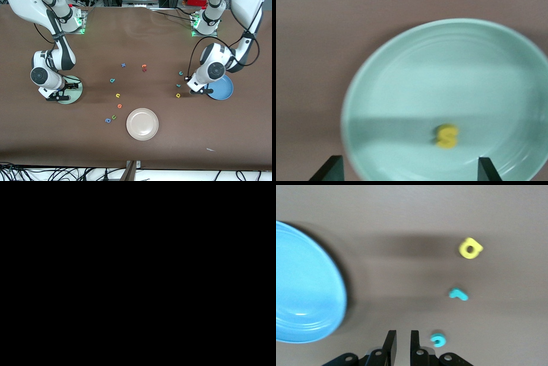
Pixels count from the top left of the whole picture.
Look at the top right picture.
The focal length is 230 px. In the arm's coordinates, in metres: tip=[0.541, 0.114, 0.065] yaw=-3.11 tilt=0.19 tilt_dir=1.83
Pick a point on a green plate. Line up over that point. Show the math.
Green plate: pixel (385, 54)
Where the gripper would land: (413, 120)
Gap right in the image ≈ -0.020 m
Gap up in the image ≈ 0.069 m
Image right, in the arm's axes = (cos(yaw), sin(yaw)) = (cos(-3.11), sin(-3.11)) = (-1.000, -0.032)
Image up, in the arm's axes = (-sin(yaw), cos(yaw)) = (0.032, -1.000)
Move = gap right × image right + gap up × image up = -0.020 × (-1.000, -0.032) + 0.069 × (0.032, -1.000) = (0.022, -0.068) m
Goal = tip + move = (0.541, 0.114) + (0.022, -0.068) = (0.563, 0.046) m
Length of the move = √(0.022² + (-0.068)²) = 0.071 m
Lined up to begin with (within 0.02 m)? 0.071 ≥ 0.02, so no
